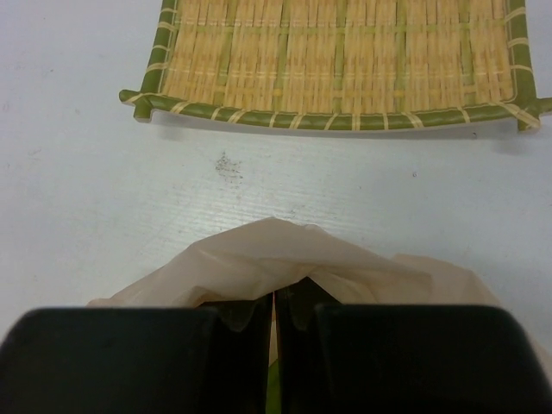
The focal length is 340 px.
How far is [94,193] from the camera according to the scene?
210 mm

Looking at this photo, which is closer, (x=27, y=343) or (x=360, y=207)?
(x=27, y=343)

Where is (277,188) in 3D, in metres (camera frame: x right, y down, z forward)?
(0.002, -0.010, 0.195)

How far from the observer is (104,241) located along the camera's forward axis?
0.667 ft

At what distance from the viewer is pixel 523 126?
0.157m

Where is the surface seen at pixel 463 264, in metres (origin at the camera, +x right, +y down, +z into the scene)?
(0.099, 0.031, 0.175)

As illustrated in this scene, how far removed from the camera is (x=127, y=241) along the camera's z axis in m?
0.201

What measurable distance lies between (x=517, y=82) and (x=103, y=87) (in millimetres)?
240

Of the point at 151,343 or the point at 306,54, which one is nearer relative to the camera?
the point at 151,343

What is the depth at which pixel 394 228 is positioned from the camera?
18.3 centimetres

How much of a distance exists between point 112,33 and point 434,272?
249 millimetres

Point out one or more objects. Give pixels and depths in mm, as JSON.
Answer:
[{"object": "woven mat", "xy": [346, 59], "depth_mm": 195}]

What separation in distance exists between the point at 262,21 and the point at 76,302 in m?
0.204

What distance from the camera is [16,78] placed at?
23.2cm

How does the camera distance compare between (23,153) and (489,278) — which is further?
(23,153)

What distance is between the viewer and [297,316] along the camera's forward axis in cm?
7.3

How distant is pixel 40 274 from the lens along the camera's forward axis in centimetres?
20.6

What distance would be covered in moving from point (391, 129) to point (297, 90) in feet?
0.188
